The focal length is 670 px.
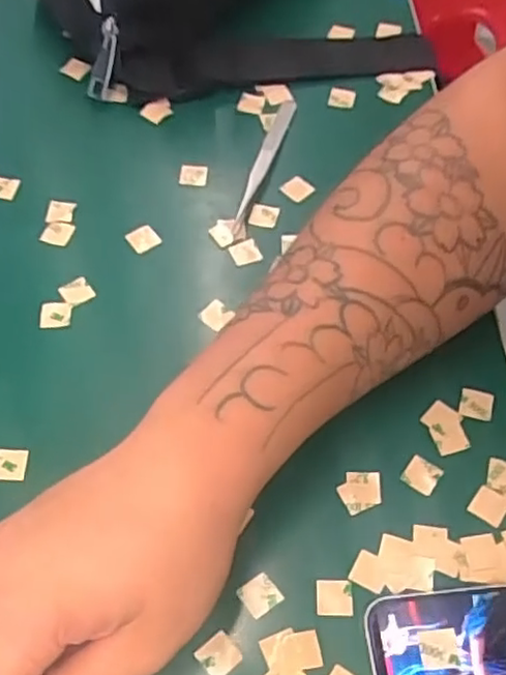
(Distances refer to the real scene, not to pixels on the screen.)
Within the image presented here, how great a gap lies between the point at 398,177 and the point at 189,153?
171 mm

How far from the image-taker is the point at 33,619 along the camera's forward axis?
0.19m

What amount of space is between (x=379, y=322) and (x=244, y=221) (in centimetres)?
14.5

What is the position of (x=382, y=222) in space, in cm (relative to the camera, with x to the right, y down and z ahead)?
(5.4, -4.6, 29.3)

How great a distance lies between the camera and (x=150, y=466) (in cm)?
23.4

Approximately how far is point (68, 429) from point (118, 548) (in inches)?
4.89

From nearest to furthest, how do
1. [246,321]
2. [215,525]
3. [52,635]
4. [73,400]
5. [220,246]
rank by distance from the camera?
1. [52,635]
2. [215,525]
3. [246,321]
4. [73,400]
5. [220,246]

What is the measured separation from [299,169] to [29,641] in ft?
1.02

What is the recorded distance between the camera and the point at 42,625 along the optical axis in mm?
192

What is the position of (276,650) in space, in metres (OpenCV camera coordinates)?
(0.010, 0.129, 0.260)

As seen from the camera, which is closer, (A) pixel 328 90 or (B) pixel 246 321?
(B) pixel 246 321

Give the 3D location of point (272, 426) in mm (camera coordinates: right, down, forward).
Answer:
(7, 34, 247)

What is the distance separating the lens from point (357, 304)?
278mm

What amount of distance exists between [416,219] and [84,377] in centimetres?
17.5

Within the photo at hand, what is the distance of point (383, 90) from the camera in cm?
46.0

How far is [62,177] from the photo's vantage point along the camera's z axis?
41.6cm

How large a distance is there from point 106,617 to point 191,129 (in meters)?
0.33

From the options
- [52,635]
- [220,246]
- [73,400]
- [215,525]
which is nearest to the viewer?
[52,635]

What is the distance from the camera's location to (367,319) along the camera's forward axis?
27.8cm

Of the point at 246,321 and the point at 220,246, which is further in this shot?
the point at 220,246

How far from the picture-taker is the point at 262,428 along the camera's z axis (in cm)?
24.6

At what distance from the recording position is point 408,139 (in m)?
0.32

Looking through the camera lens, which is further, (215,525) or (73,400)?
(73,400)
